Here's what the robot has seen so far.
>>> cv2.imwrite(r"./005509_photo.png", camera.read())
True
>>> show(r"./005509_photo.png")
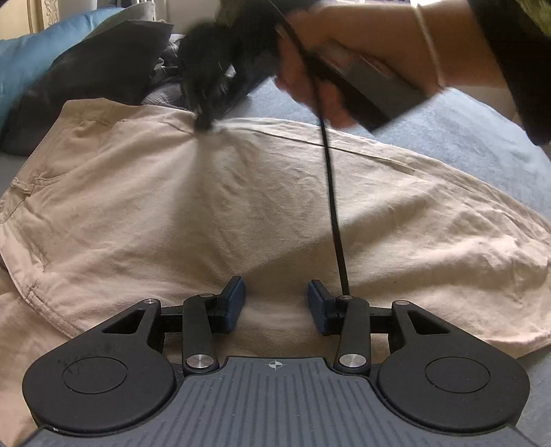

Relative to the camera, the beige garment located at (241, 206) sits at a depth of 18.5 cm.
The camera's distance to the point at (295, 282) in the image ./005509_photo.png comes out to 15.4 cm.
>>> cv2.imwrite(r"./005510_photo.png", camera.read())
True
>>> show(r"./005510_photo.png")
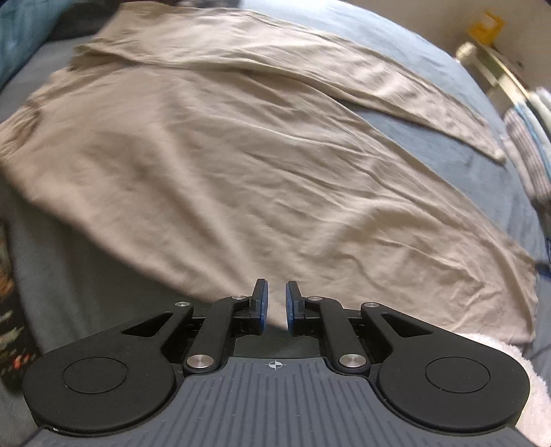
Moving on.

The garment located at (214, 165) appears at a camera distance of 22.4 cm.
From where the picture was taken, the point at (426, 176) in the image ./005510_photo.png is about 30.0 cm away.
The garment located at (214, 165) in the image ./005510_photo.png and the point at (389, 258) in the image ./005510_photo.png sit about 18.9 cm from each other.
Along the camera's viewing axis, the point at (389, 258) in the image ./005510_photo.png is 23.8 cm out.
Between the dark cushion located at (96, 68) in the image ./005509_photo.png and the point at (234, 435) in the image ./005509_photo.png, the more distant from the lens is the dark cushion located at (96, 68) in the image ./005509_photo.png.
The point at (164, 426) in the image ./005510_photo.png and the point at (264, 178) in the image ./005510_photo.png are 21.3 cm apart.
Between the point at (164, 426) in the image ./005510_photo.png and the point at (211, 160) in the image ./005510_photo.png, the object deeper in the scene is the point at (211, 160) in the image ./005510_photo.png.
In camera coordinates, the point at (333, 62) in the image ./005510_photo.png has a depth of 34.7 cm.
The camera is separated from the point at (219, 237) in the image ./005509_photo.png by 16.8 cm.
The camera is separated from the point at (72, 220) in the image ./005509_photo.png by 16.0 cm.
